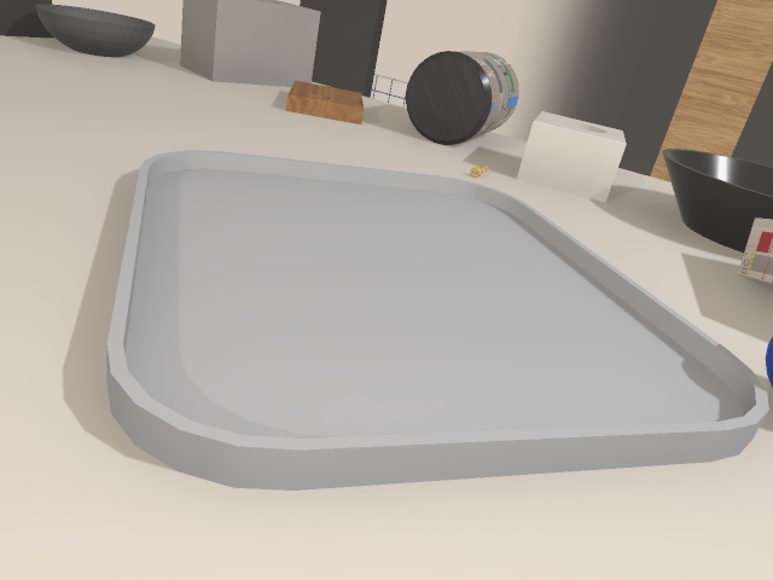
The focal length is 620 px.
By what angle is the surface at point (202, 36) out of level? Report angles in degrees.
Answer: ~90°.
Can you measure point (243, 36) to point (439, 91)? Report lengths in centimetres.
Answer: ~21.0 centimetres.
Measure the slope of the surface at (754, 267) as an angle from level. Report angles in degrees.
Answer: ~90°.
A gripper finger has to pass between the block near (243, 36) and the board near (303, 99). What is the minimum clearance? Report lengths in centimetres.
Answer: ~3.7 centimetres.
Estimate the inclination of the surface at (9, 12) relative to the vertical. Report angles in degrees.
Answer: ~0°.
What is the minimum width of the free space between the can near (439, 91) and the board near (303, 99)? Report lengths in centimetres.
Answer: ~3.6 centimetres.
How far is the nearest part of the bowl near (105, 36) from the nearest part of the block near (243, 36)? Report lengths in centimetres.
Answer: ~2.5 centimetres.
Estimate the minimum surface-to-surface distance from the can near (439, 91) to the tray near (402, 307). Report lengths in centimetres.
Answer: ~14.2 centimetres.
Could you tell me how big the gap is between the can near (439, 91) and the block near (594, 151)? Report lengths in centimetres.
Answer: ~3.6 centimetres.
